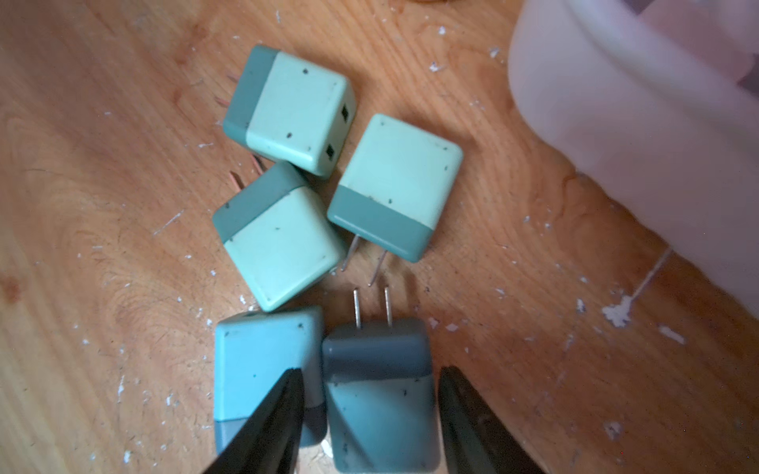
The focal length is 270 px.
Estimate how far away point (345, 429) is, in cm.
9.0
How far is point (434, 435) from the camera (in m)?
0.09
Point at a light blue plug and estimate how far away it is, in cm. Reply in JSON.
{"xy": [378, 410], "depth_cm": 9.0}
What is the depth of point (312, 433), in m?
0.10
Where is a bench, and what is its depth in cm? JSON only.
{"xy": [123, 205], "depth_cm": 14.8}
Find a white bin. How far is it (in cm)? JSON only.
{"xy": [616, 123], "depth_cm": 7.6}
